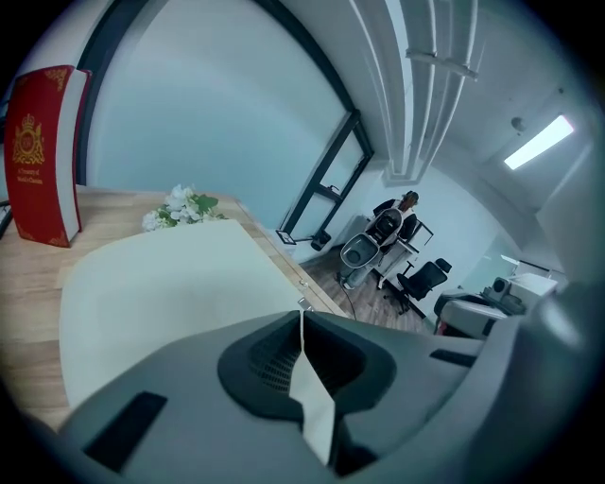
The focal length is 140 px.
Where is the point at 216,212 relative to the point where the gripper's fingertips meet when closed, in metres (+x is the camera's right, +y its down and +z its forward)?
(-0.268, -0.146, 0.291)

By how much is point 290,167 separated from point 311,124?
0.395 metres

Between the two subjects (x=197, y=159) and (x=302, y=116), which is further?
(x=302, y=116)

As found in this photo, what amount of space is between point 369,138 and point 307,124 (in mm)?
1030

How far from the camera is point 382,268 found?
2597mm

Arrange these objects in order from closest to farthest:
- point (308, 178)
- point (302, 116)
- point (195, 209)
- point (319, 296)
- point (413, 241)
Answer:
point (195, 209) < point (319, 296) < point (302, 116) < point (308, 178) < point (413, 241)

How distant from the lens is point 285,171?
1.120 m

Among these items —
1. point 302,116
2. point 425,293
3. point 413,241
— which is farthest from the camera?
point 413,241

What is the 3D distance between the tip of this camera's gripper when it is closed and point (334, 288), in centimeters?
176.0

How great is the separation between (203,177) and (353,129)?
4.915 ft

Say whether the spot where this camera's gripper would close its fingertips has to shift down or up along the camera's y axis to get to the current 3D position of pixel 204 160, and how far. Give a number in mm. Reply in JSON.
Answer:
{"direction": "up", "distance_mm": 509}

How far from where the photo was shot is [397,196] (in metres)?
2.472

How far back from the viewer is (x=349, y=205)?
2.144m

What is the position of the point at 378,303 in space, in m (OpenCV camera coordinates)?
(1.177, 0.942, 1.918)

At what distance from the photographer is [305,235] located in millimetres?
2166

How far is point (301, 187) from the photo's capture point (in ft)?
4.566

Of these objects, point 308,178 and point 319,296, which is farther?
point 308,178

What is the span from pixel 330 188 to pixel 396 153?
123.3 centimetres

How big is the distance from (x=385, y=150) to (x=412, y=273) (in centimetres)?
218.5

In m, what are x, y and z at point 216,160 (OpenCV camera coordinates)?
(-0.490, -0.473, 0.688)

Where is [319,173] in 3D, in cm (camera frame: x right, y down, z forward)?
(19.0, -68.9, 134.5)

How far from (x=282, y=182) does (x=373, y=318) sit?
1.890 meters

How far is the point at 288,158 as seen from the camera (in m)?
1.046

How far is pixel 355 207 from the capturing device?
2.100 meters

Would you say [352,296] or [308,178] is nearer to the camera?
[308,178]

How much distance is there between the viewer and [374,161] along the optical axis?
1.813 m

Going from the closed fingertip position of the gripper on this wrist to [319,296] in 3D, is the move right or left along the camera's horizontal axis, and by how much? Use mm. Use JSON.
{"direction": "right", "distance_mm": 36}
